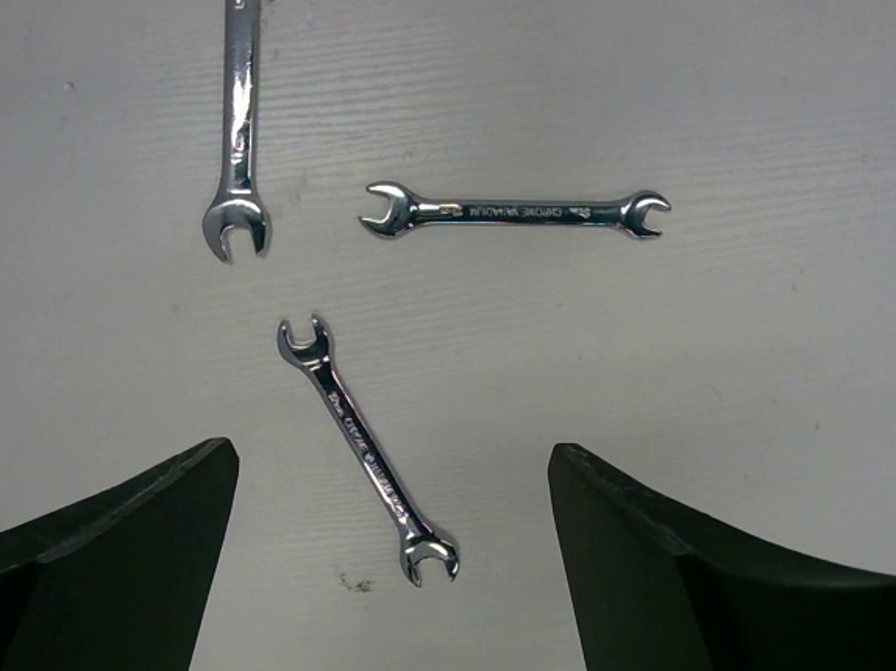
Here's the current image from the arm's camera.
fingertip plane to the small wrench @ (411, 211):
14.9 cm
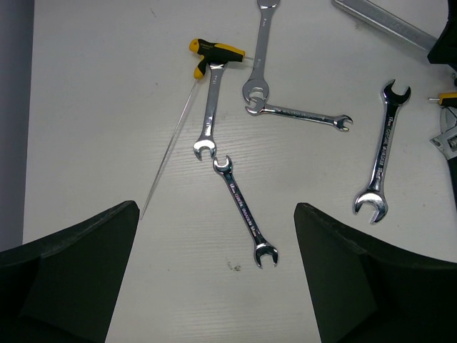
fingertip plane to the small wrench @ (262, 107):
21.8 cm
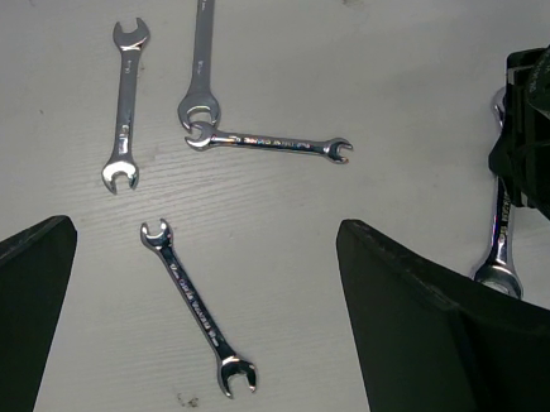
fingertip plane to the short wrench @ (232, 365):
3.9 cm
